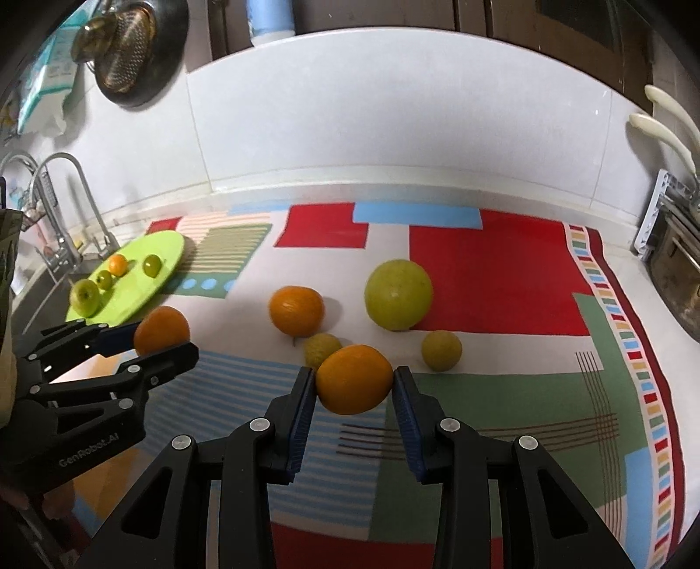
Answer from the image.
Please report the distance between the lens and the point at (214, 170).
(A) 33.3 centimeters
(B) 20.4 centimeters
A
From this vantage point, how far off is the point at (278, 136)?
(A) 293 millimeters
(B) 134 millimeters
A
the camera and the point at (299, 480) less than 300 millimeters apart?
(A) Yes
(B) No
A
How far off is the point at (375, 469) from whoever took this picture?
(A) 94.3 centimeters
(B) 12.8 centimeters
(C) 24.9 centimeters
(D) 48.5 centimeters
B
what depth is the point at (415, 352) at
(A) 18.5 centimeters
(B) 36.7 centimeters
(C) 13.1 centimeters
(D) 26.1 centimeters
A
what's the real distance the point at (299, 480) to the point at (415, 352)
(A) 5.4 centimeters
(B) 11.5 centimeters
B
